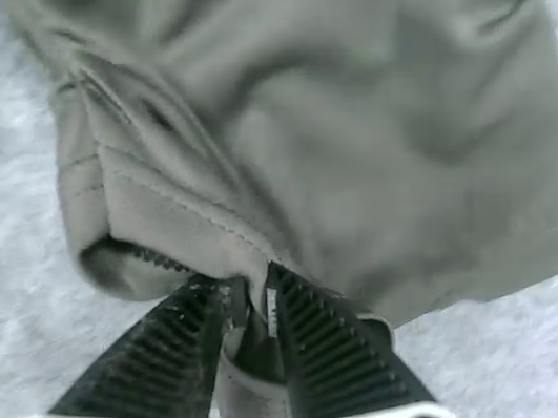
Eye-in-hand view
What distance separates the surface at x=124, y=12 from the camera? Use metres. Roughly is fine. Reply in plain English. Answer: The surface at x=124, y=12 is at a depth of 0.13 m.
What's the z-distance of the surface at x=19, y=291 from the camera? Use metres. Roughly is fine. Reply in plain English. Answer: The camera depth at the surface at x=19, y=291 is 0.16 m.
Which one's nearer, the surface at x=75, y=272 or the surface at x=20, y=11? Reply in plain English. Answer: Comparing the surface at x=75, y=272 and the surface at x=20, y=11, the smaller distance from the camera belongs to the surface at x=20, y=11.
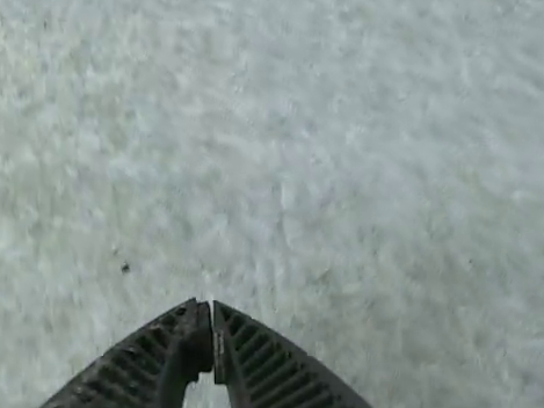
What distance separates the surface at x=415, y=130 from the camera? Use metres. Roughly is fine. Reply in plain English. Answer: The surface at x=415, y=130 is at a depth of 0.25 m.
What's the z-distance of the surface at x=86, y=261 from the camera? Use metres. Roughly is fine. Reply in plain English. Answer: The camera depth at the surface at x=86, y=261 is 0.20 m.
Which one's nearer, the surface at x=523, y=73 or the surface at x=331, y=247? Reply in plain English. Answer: Comparing the surface at x=523, y=73 and the surface at x=331, y=247, the smaller distance from the camera belongs to the surface at x=331, y=247.
